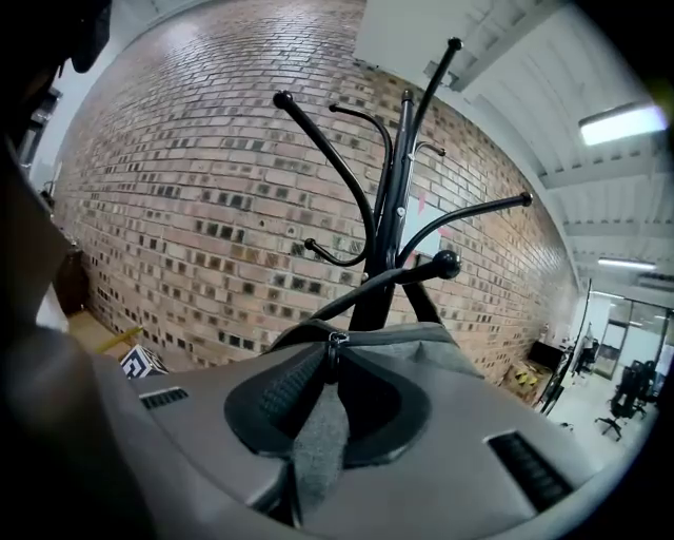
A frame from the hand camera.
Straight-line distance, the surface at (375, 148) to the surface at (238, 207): 0.59 m.
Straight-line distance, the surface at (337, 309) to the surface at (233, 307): 0.57 m.
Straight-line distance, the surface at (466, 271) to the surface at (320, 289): 0.72 m.
